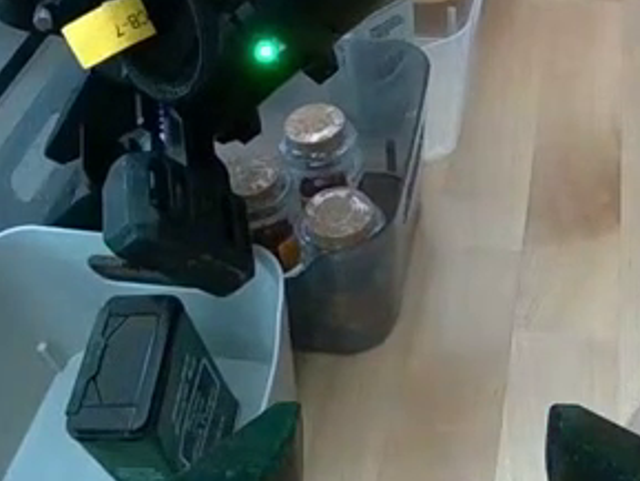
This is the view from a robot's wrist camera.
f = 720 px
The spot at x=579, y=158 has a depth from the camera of 402 millimeters.
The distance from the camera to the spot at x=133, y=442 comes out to 233 millimeters.
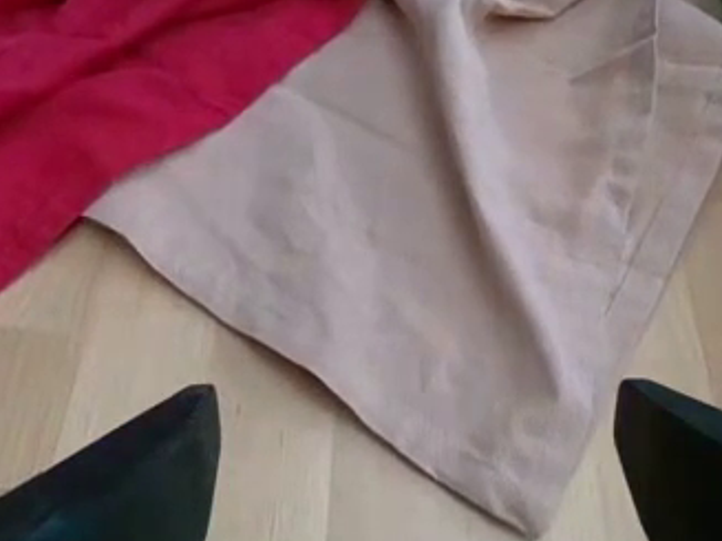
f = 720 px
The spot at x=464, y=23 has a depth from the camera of 350 millimeters.
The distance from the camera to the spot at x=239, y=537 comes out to 230 millimeters.
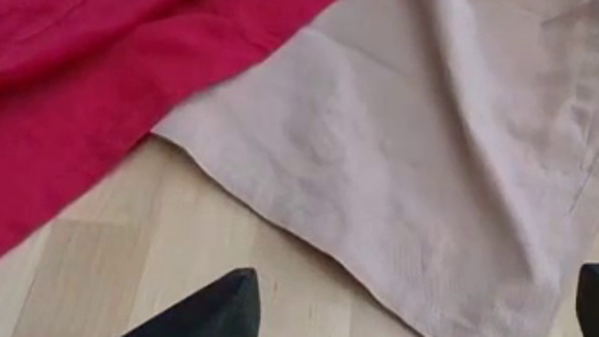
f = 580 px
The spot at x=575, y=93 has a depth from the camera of 303 millimeters.
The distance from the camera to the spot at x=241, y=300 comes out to 95 millimeters.
